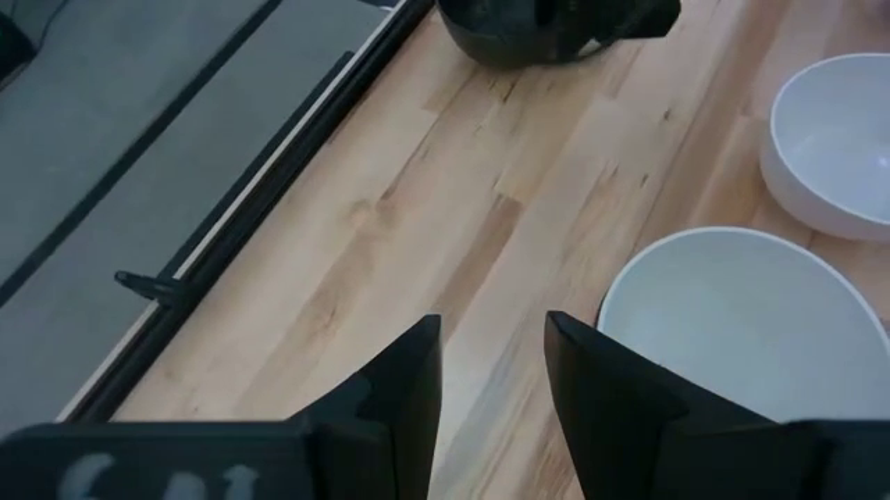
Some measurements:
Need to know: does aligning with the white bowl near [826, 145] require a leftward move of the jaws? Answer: No
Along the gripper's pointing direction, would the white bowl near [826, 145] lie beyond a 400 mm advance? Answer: No
